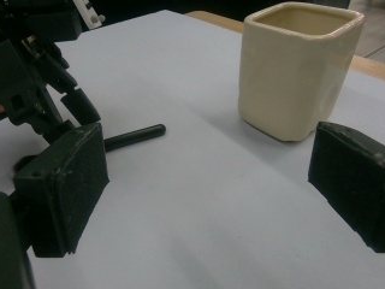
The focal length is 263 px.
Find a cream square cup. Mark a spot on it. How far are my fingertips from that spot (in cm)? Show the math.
Where the fingertips would meet: pixel (210, 159), depth ≈ 11.2 cm
Cream square cup: pixel (297, 66), depth ≈ 20.8 cm
Ahead = object depth − fingertip depth = 20.8 − 11.2 = 9.6 cm
Right of the fingertips ≈ 7.7 cm
Down from the fingertips ≈ -6.8 cm
Distance = √(ahead² + right² + down²) = √(9.6² + 7.7² + (-6.8)²) = 14.1 cm
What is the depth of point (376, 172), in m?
0.068
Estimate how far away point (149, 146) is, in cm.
27.3
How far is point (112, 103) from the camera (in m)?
0.340
